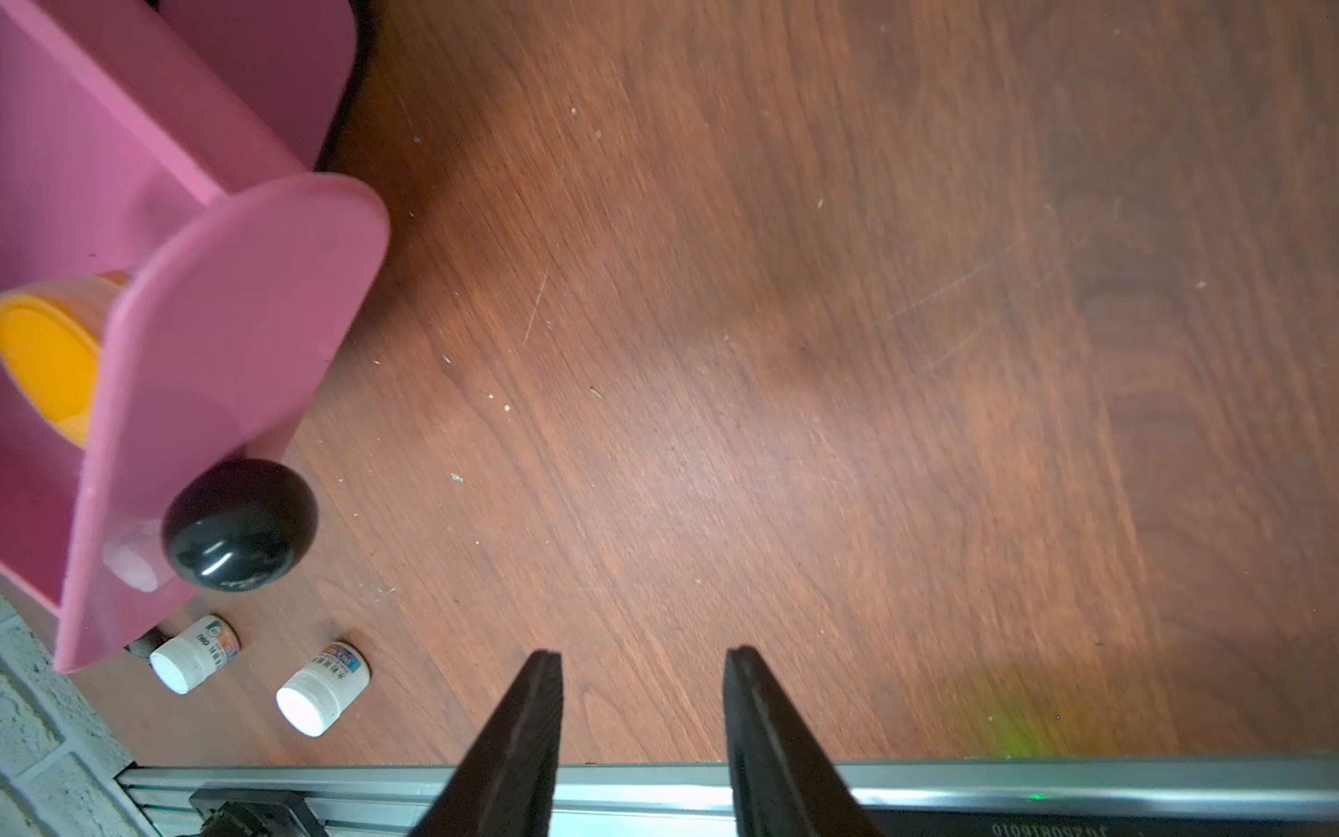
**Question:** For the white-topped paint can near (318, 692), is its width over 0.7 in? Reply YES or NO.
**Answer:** YES

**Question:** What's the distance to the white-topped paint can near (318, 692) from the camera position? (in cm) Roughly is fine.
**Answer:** 26 cm

